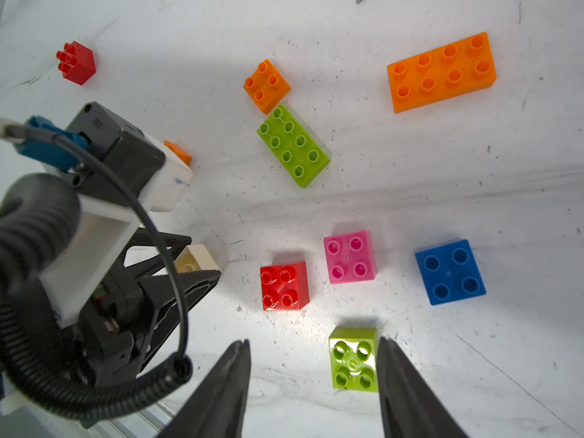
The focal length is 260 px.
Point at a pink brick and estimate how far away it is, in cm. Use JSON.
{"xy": [350, 255], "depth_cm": 17.8}
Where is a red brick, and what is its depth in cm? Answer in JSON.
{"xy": [284, 284], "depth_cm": 19.5}
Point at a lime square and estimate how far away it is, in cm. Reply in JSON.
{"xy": [353, 358], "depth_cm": 17.2}
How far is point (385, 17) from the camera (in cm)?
20.1
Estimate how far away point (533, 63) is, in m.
0.165
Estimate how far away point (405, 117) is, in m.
0.190
